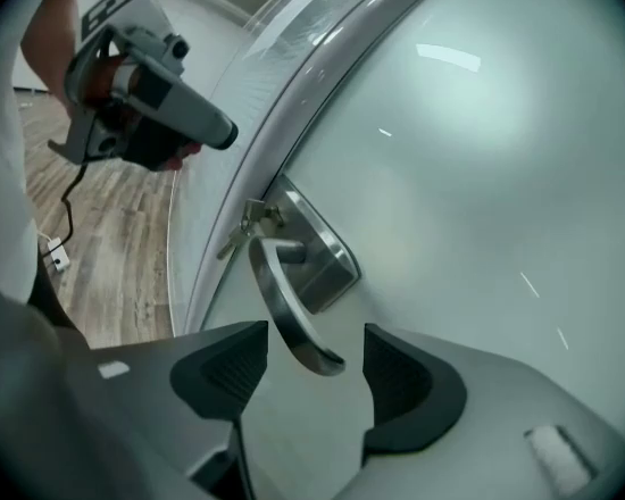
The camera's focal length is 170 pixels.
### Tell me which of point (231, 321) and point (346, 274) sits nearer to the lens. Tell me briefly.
Point (346, 274) is the nearer one.

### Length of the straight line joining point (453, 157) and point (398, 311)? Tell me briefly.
Estimated: 130 mm.

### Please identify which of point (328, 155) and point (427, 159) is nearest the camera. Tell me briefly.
Point (427, 159) is closest.

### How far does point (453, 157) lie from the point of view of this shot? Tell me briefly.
Its depth is about 98 mm.

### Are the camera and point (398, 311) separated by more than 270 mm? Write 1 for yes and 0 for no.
0

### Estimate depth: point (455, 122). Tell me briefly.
About 93 mm.

